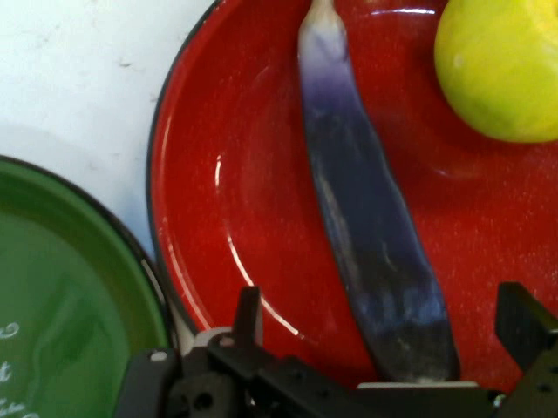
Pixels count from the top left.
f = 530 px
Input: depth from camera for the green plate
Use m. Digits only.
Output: 0.263
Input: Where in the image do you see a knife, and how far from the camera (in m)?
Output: No knife in this image.
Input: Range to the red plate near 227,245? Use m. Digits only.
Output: 0.261
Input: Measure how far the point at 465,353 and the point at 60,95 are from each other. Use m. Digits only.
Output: 0.245
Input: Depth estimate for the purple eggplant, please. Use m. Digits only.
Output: 0.223
